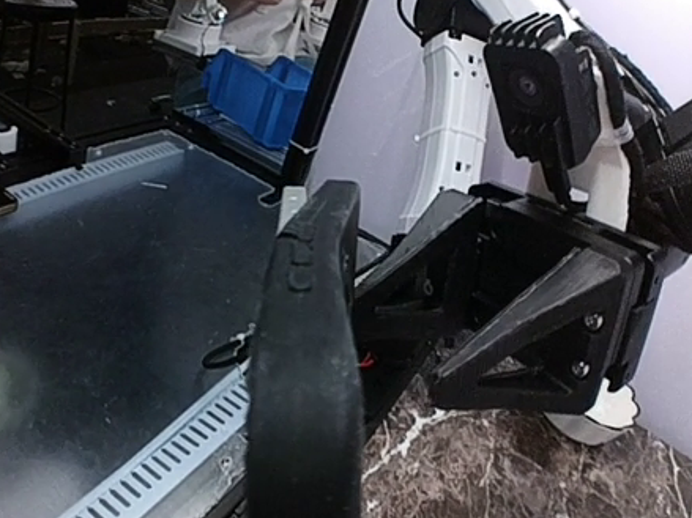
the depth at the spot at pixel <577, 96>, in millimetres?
The camera is 169 millimetres from the spot at pixel <577, 96>.
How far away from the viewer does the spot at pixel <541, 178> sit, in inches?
8.8 inches, roughly.
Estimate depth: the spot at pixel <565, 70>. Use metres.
Estimated at 0.163 metres.
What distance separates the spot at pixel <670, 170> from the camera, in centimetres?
Approximately 22.0 centimetres.
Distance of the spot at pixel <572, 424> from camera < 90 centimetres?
Yes
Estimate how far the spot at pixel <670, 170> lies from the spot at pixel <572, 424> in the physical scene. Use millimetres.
Estimated: 396 millimetres.
